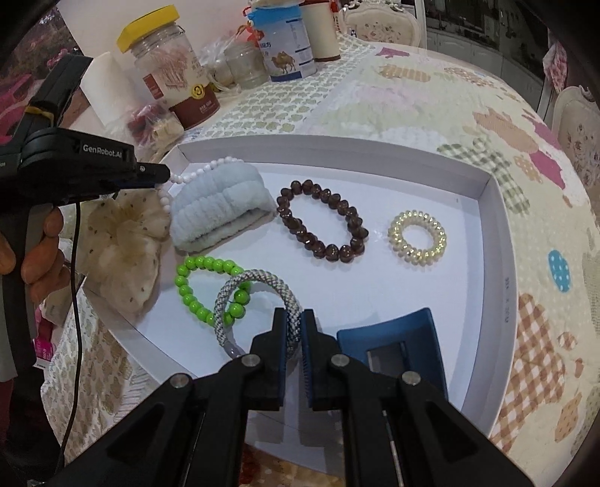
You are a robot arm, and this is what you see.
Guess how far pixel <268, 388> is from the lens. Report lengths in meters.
0.068 m.

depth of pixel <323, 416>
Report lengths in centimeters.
Somewhere near 10.6 cm.

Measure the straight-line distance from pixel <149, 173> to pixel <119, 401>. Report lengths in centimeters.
That's roughly 21.0 cm.

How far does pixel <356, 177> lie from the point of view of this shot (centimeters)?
18.3 cm from the camera.

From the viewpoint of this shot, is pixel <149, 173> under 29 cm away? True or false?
True.

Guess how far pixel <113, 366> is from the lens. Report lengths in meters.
I'd say 0.154 m.

